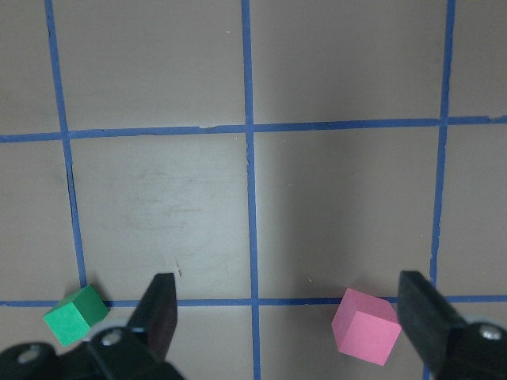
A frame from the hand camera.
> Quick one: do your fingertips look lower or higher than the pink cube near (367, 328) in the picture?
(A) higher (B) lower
A
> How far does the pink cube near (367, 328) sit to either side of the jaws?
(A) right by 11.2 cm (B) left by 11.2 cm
A
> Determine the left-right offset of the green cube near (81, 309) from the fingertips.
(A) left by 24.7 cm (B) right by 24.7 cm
A
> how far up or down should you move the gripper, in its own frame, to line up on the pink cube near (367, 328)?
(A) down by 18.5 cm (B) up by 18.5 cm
A
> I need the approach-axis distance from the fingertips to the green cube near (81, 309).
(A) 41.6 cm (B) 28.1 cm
B
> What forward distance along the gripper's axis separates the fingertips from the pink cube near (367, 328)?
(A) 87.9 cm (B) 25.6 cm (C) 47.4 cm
B
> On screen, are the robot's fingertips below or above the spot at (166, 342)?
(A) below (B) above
B
